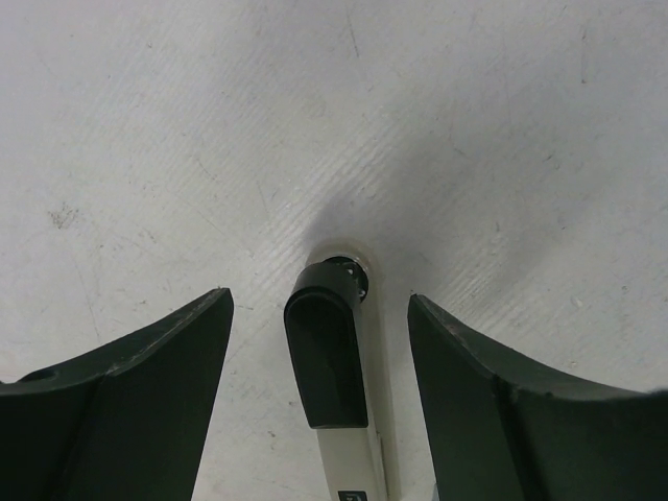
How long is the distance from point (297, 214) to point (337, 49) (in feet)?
0.260

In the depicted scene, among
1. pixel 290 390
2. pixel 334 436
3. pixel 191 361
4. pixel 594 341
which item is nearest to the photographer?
pixel 191 361

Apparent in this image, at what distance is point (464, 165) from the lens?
0.188 meters

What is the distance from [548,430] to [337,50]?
0.181 metres

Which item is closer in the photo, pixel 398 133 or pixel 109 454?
pixel 109 454

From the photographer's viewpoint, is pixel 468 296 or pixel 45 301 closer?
pixel 468 296

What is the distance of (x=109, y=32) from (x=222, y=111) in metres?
0.072

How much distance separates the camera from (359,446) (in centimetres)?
17.3

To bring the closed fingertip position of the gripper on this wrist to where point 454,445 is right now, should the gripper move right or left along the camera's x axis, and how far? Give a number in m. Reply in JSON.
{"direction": "right", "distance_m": 0.032}

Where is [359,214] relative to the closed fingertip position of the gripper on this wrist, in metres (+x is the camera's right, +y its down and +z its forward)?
(0.019, -0.037, 0.052)

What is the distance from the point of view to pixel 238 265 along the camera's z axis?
21.8 cm

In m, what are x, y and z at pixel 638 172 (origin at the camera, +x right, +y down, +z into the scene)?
(0.133, -0.036, 0.176)

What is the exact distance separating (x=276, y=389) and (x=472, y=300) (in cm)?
11.6

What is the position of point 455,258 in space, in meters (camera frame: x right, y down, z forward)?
(0.059, 0.002, 0.197)

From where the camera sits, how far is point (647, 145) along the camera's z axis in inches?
6.83

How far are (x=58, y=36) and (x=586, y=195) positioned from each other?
0.889 feet

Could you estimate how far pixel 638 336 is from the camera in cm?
18.9

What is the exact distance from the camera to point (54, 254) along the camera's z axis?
0.776 feet

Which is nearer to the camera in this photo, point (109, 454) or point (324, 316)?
point (109, 454)

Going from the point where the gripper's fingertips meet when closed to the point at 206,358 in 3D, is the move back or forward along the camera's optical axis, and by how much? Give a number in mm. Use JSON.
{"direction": "back", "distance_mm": 27}

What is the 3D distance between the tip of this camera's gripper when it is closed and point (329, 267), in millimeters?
20

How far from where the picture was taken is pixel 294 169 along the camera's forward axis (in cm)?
20.3

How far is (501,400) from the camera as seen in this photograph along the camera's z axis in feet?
0.215

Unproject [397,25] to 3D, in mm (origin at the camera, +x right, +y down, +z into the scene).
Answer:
(29, -103, 182)

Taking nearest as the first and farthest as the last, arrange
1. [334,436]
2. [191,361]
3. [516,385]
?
[516,385]
[191,361]
[334,436]

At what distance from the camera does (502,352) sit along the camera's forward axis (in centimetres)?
9.1
